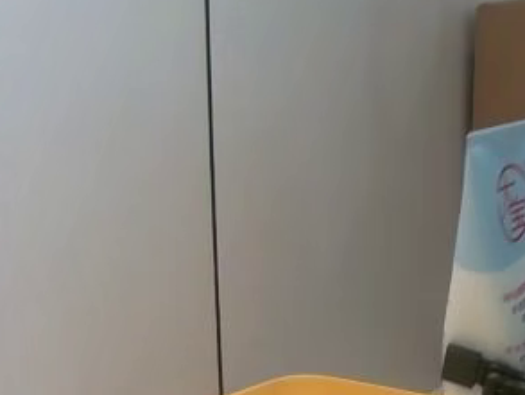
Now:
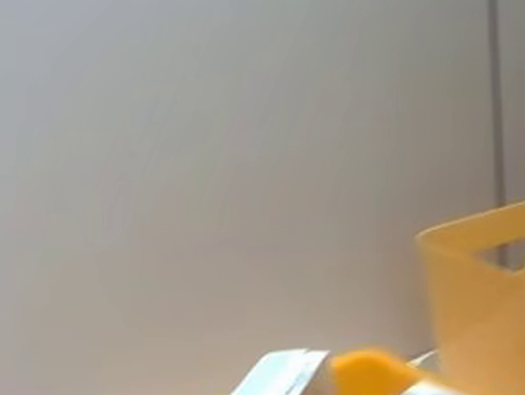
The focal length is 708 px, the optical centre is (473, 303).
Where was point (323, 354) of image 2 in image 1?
out of view
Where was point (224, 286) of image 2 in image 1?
out of view
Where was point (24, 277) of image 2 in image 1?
out of view
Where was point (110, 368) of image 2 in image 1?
out of view
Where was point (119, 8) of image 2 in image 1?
out of view
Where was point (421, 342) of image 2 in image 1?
out of view
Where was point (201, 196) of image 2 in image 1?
out of view
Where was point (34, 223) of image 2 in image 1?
out of view
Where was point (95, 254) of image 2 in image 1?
out of view
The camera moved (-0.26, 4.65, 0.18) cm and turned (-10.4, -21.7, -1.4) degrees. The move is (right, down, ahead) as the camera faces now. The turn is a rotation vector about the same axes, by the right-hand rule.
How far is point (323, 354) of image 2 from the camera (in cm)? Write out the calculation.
Same point in image 1: out of view, so can't triangulate
Depth ≈ 36.7 cm
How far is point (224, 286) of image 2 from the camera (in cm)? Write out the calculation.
Same point in image 1: out of view, so can't triangulate
Depth ≈ 46.8 cm
